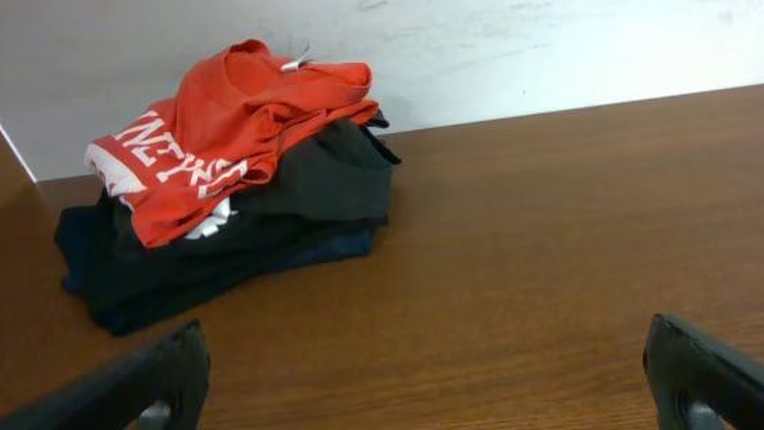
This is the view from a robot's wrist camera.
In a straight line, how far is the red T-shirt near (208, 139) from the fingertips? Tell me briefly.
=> Estimated at 350 millimeters.
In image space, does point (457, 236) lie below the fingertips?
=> No.
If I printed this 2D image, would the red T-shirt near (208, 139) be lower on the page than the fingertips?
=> No.
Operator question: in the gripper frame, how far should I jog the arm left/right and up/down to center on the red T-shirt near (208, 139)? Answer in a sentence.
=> Go 189 millimeters left and 65 millimeters down.
